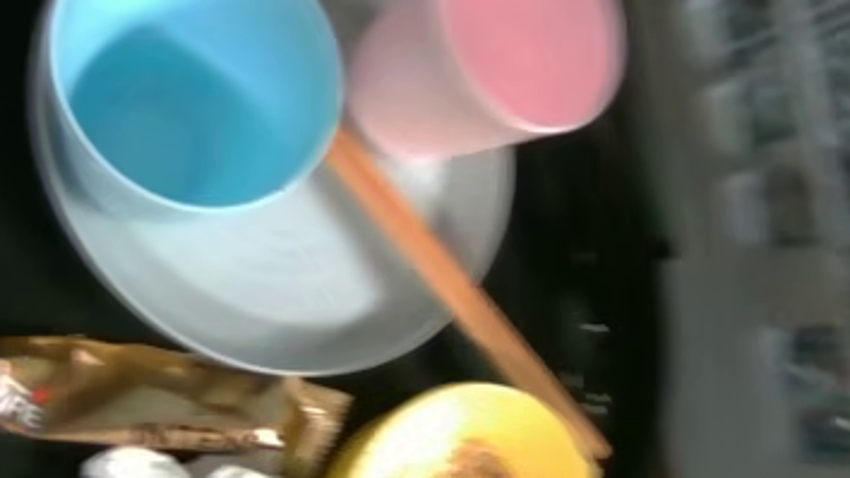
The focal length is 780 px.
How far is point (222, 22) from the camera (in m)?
0.242
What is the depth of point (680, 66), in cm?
34.8
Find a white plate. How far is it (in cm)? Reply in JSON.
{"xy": [274, 284], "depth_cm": 30.2}
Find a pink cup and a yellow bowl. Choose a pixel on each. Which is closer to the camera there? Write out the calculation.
Pink cup: at (452, 99), depth ~ 25.6 cm
Yellow bowl: at (474, 411), depth ~ 30.8 cm
Compare the depths: 25.6 < 30.8
Closer to the camera: pink cup
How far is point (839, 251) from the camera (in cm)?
31.5
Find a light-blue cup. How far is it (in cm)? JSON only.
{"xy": [190, 42], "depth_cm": 25.5}
